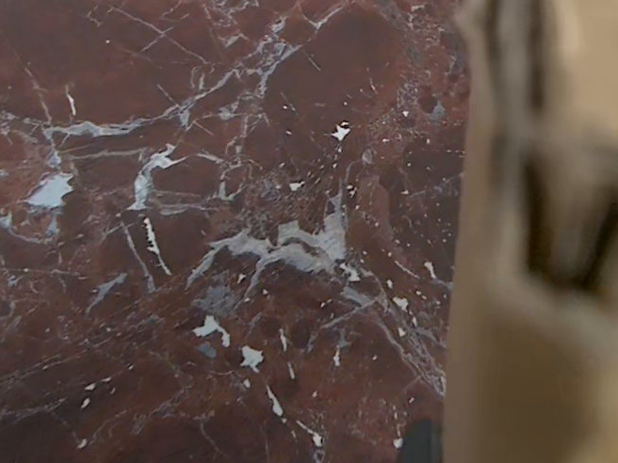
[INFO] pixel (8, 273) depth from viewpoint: 33cm
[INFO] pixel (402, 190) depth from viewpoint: 40cm
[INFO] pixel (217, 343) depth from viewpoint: 33cm
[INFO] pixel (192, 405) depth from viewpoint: 32cm
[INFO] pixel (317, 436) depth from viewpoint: 32cm
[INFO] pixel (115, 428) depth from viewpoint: 31cm
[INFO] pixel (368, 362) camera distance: 34cm
